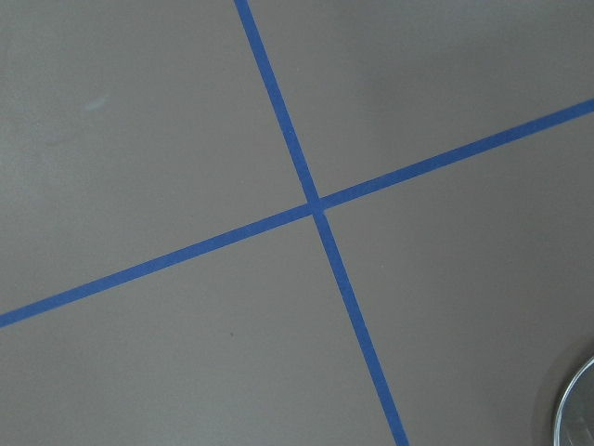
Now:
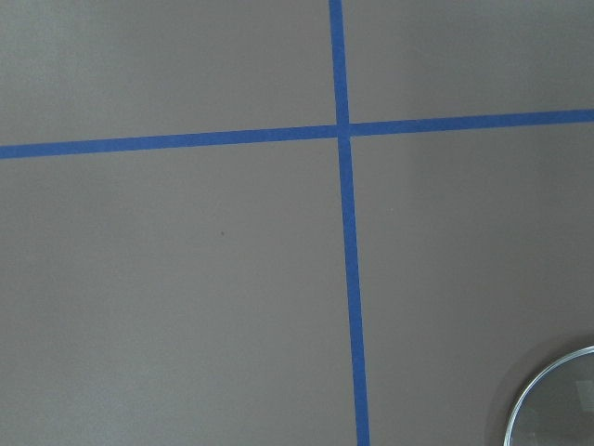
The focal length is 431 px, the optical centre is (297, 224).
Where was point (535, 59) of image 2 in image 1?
[476, 87]
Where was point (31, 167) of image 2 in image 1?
[41, 323]
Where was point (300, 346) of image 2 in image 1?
[334, 419]
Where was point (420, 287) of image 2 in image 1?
[432, 332]
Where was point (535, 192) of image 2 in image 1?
[514, 211]
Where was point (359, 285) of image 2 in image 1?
[373, 346]
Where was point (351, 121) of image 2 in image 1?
[320, 195]
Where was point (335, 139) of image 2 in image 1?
[311, 217]
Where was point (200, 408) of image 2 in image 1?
out of view
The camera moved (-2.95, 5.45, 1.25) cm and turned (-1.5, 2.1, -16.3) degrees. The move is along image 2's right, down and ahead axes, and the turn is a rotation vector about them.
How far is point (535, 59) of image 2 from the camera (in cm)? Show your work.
In image 1: (476, 87)
Lens distortion: small
With the camera's turn undone = (476, 87) rotated by (1.5, -2.1, 16.3) degrees = (491, 130)
Shift in y = 130 - 59 = 71 px
Pixels from centre = 130 - 224 = -94 px
Depth = (focal length * move down - pixels from centre * move ahead) / shift = (431 * 5.45 - (-94) * 1.25) / 71 = (2348.95 - (-117.5)) / 71 = 2466.45 / 71 = 34.7 cm
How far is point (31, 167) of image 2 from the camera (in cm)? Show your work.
In image 1: (41, 323)
Lens distortion: small
With the camera's turn undone = (41, 323) rotated by (1.5, -2.1, 16.3) degrees = (4, 234)
Shift in y = 234 - 167 = 67 px
Pixels from centre = 234 - 224 = 10 px
Depth = (focal length * move down - pixels from centre * move ahead) / shift = (431 * 5.45 - 10 * 1.25) / 67 = (2348.95 - 12.5) / 67 = 2336.45 / 67 = 34.9 cm
